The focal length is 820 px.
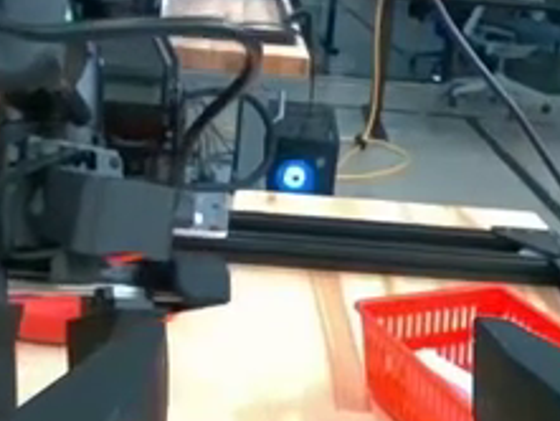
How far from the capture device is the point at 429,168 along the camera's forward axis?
362.9 centimetres

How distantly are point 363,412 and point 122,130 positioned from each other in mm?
284

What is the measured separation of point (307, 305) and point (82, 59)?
1.027ft

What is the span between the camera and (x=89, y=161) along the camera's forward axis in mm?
392

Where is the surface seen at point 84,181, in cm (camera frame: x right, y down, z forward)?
(-8.2, -1.2, 34.5)

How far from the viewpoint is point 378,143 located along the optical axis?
3970 mm

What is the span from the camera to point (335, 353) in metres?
0.558

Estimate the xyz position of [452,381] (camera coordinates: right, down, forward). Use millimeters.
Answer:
(90, 89, 433)

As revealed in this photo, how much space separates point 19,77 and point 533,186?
11.190ft

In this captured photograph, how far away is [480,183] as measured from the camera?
349.3 cm

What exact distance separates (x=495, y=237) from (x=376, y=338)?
28.6 cm

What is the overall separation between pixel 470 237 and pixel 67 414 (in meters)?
0.682

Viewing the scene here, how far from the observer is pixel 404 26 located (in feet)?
15.919

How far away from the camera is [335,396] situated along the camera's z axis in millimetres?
507

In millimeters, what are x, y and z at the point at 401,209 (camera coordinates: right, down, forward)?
(120, -1, 824)

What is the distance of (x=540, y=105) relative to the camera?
4.733m

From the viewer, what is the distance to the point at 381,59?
14.688ft
